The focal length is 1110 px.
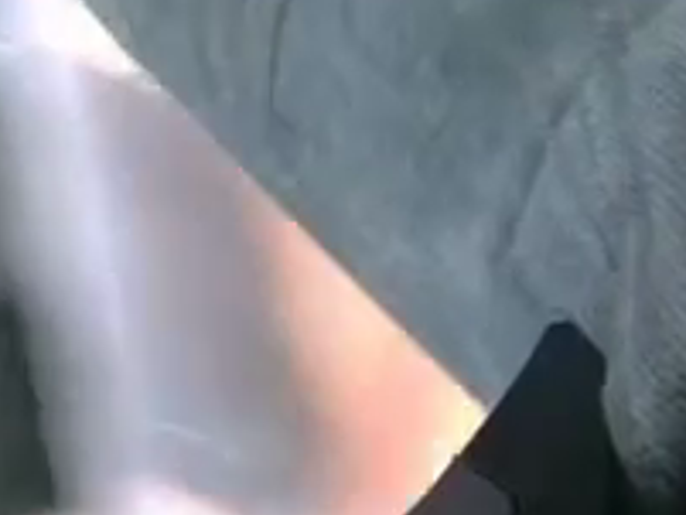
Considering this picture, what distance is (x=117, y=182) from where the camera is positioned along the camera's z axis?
0.341 metres

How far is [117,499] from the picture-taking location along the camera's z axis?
0.316 metres

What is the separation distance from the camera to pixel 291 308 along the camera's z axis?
397mm

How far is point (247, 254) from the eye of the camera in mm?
381

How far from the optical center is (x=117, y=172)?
1.124 feet

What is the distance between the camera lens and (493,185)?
112 mm

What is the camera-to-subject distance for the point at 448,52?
115 millimetres

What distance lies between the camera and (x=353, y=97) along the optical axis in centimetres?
12.8

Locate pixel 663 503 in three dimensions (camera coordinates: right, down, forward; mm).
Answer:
(24, 18, 80)

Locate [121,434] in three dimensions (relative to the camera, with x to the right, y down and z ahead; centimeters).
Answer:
(-5.8, 4.7, 31.4)

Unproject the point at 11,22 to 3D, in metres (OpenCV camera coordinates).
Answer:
(-0.103, -0.075, 0.367)

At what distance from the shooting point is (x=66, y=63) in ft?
1.154
